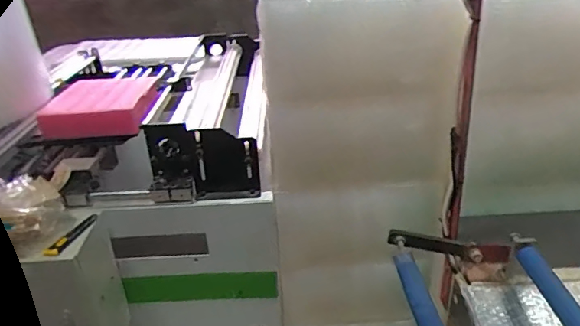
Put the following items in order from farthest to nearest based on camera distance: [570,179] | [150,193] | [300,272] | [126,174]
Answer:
[126,174], [300,272], [150,193], [570,179]

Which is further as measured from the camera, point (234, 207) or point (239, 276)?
point (239, 276)

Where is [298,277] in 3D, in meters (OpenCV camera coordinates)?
(0.024, 0.339, 1.384)

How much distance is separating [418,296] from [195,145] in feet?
2.30

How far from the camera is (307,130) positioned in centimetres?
125.3

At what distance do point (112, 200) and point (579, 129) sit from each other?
3.761 ft

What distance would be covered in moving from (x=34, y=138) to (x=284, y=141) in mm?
791

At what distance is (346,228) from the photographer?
1.34 metres

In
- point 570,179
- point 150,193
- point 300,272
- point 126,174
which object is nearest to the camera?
point 570,179

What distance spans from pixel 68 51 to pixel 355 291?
172.5 cm

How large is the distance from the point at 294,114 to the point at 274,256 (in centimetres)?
41.2

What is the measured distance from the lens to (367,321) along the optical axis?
4.824 feet

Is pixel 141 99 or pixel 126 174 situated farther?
pixel 126 174

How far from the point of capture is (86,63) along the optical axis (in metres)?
2.16

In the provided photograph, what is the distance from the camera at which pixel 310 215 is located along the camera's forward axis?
4.379ft

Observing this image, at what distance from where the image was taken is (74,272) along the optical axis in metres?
1.10

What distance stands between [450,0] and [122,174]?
1.40m

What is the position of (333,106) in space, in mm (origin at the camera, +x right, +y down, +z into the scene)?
(113, -147, 1220)

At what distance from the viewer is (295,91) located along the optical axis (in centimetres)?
120.4

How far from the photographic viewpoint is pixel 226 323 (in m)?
1.47

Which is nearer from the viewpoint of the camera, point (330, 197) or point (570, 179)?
point (570, 179)

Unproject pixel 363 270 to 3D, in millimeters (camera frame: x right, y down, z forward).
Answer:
(218, 318, 1380)

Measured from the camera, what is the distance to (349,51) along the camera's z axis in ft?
3.73
